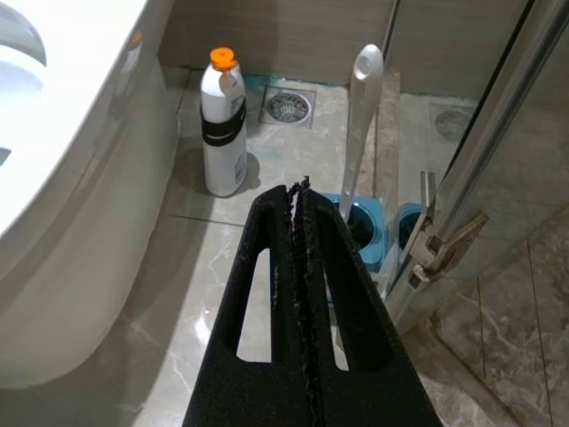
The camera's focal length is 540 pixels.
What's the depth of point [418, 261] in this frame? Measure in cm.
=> Approx. 52.9 centimetres
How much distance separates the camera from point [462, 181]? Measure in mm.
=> Approx. 426 millimetres
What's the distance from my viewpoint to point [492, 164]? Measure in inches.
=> Approx. 15.5 inches
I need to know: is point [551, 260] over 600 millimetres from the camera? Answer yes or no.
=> Yes
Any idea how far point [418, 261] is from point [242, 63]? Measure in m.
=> Approx. 0.668 metres
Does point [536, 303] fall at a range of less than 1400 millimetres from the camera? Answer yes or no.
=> Yes
